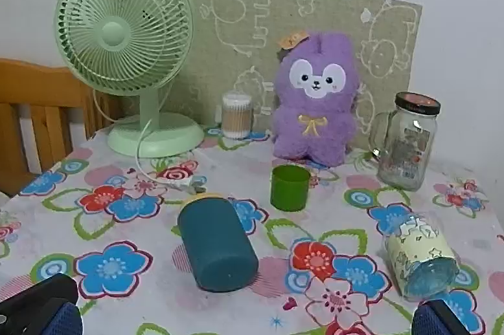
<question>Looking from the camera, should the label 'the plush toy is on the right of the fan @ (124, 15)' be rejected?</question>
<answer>No</answer>
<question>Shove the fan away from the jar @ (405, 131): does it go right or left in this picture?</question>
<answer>Left</answer>
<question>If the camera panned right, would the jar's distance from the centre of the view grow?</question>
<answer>No</answer>
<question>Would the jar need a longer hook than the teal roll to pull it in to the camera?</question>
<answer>Yes</answer>
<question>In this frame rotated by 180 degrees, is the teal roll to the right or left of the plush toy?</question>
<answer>Right</answer>
